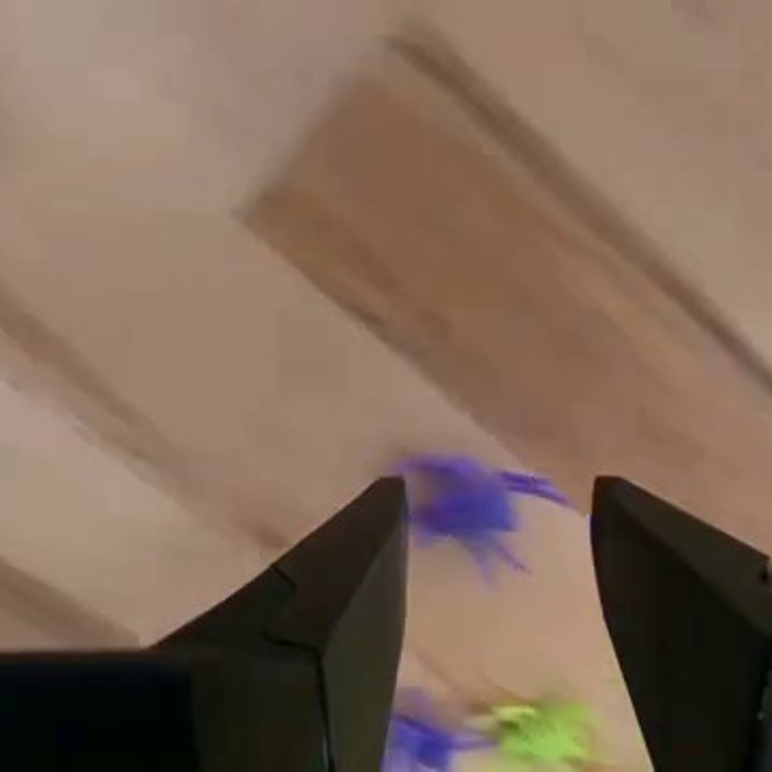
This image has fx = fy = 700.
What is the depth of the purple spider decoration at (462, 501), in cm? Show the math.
Physical size ~ 2.6 cm
Edges: (399, 467), (516, 530)
Apparent size = sqrt((516 - 399)**2 + (530 - 467)**2) = 133 px
Distance from the camera = focal length * physical size / apparent size = 700 * 2.6 / 133 = 13.7 cm
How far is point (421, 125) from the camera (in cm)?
10.1
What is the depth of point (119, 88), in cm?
9.9
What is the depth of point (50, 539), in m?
0.138
